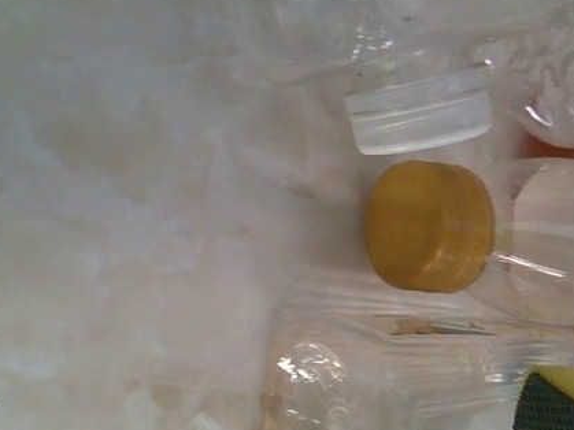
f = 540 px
viewer distance to point (304, 89) ... 18 centimeters
the orange-labelled bottle at (556, 256) depth from viewpoint ... 19 centimeters
far object point (503, 147) vs point (45, 160) ... point (503, 147)
nearer to lens (point (2, 141) / point (429, 210)) ... point (2, 141)
real distance the orange-labelled bottle at (556, 256) to point (304, 89) ... 10 centimeters
closer to camera (point (326, 403) vs point (66, 169)) ... point (66, 169)
